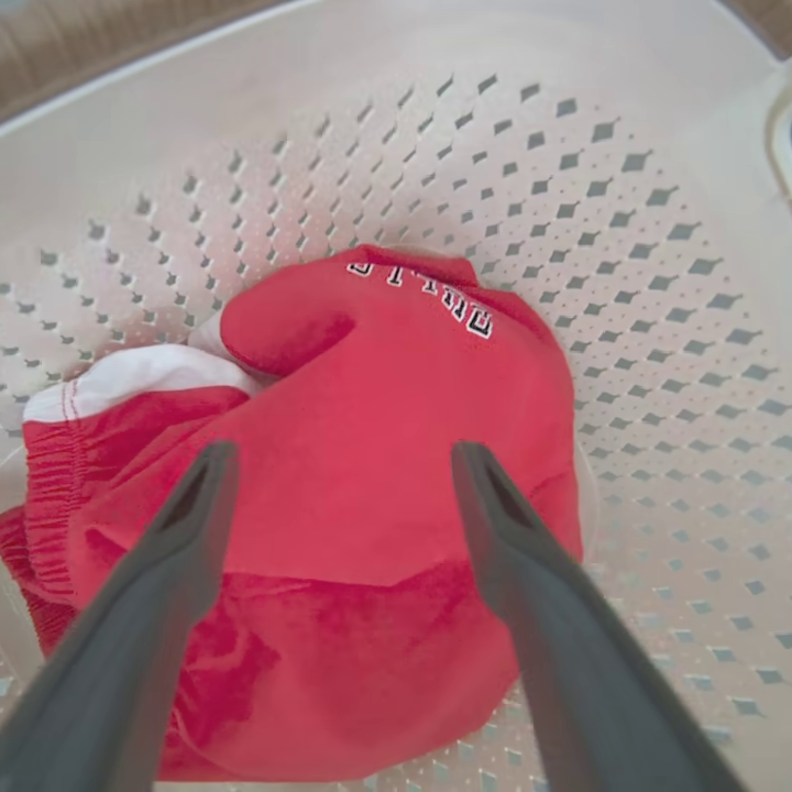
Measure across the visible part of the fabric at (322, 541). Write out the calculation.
Actual size ≈ 15.9 cm
Edges: (212, 320), (427, 751)
Size in the image = √((427 - 212)² + (751 - 320)²) = 482 px
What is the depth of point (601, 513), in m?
0.22
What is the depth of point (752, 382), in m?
0.15
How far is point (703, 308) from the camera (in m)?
0.15
